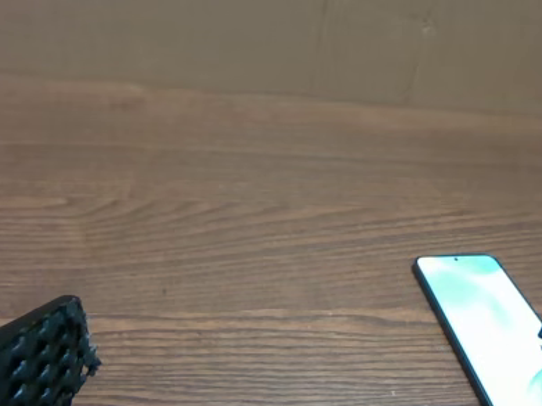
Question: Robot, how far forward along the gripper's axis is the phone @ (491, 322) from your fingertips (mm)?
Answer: 167 mm

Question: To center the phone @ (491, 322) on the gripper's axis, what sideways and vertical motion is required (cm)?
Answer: 13.1 cm right, 17.1 cm down

